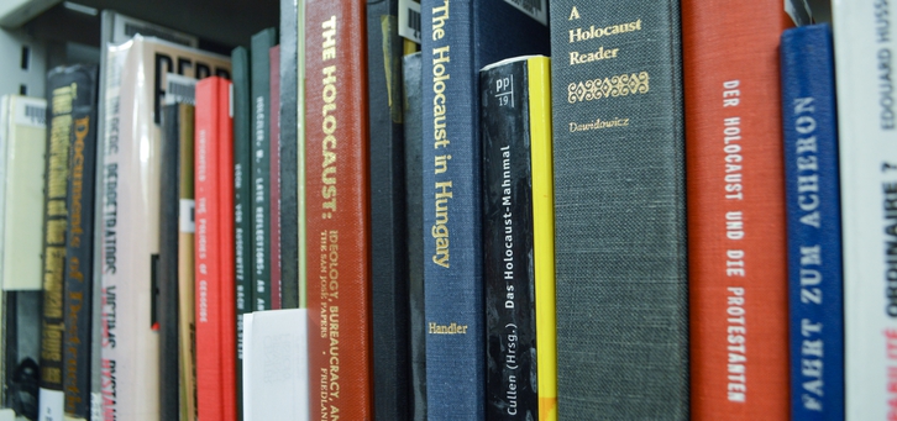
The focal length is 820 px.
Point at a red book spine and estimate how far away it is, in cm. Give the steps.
Pixel: (276, 177)
Opposite edges: (273, 308), (276, 46)
Apparent size = √((276 − 273)² + (308 − 46)²) = 262 px
True size ≈ 13.8 cm
Depth = focal length × true size / apparent size = 820 × 13.8 / 262 = 43.2 cm
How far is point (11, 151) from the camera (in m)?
0.529
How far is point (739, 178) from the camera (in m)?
0.303
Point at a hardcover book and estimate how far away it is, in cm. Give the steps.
Pixel: (113, 36)
Opposite edges: (94, 417), (131, 17)
Apparent size = √((131 − 94)² + (417 − 17)²) = 402 px
True size ≈ 25.3 cm
Depth = focal length × true size / apparent size = 820 × 25.3 / 402 = 51.6 cm
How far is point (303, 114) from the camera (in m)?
0.409
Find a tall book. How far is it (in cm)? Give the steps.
Pixel: (261, 167)
Opposite edges: (258, 310), (261, 31)
Apparent size = √((261 − 258)² + (310 − 31)²) = 279 px
True size ≈ 15.0 cm
Depth = focal length × true size / apparent size = 820 × 15.0 / 279 = 44.1 cm
